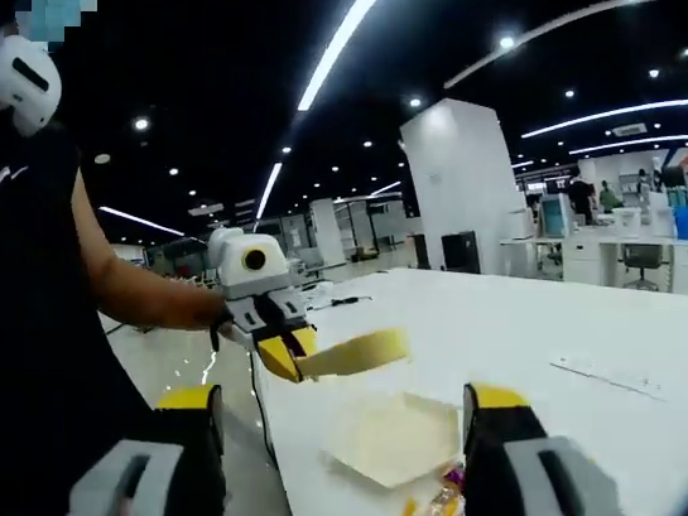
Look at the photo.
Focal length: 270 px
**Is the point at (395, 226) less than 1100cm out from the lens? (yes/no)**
Yes.

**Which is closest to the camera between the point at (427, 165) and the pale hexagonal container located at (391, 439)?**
The pale hexagonal container located at (391, 439).

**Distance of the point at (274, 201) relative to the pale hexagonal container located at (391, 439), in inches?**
Approx. 225.2in.

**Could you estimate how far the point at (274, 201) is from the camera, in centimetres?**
Approx. 562.9cm.

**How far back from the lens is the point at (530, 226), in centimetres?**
Approx. 229.2cm.

